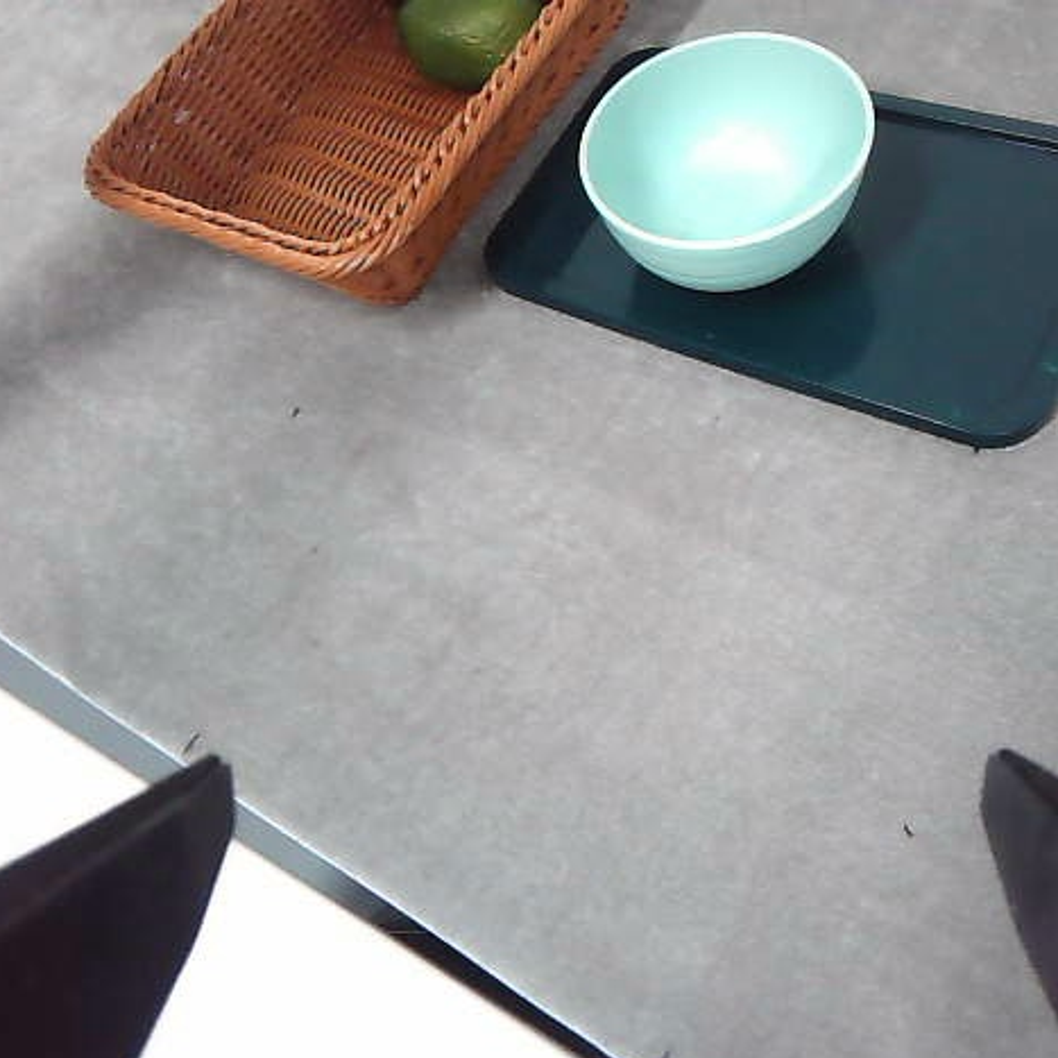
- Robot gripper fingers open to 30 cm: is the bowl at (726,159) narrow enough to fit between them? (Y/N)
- Y
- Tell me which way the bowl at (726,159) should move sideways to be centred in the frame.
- Left
